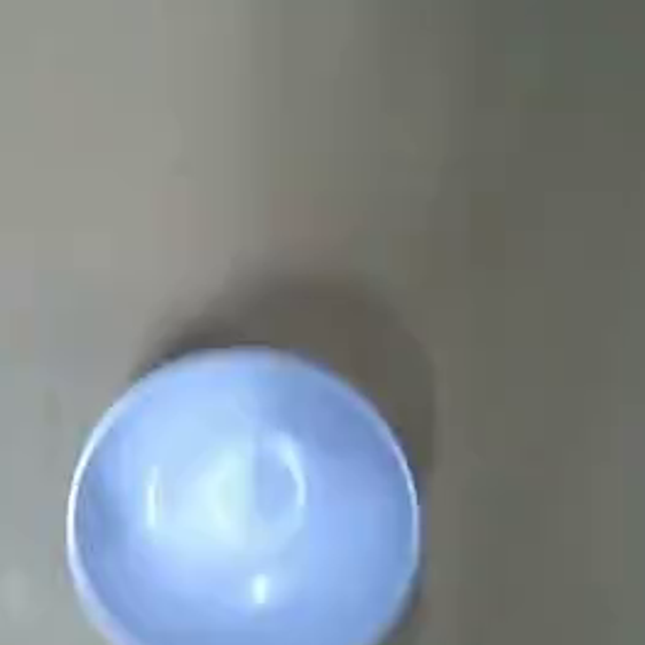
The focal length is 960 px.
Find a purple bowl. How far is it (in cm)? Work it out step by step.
Position in the image: (246, 521)
Edge pixels: (67, 526), (420, 526)
Apparent size = 420 - 67 = 353 px
Actual size ≈ 14.2 cm
Distance = focal length · actual size / apparent size = 960 · 14.2 / 353 = 38.6 cm
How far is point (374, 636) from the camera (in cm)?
37.4
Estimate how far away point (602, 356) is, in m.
0.410
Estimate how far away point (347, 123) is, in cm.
39.7
